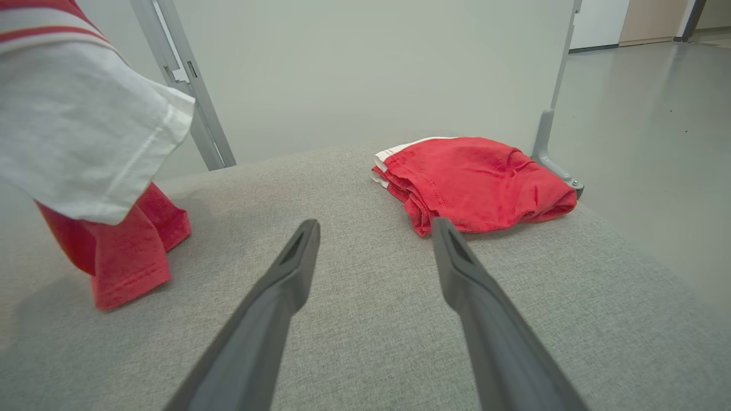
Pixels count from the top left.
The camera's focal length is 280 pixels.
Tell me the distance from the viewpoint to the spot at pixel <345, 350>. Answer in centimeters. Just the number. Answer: 18.8
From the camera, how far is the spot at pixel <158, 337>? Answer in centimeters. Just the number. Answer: 20.1
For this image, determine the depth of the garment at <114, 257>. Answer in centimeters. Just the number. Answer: 22.3
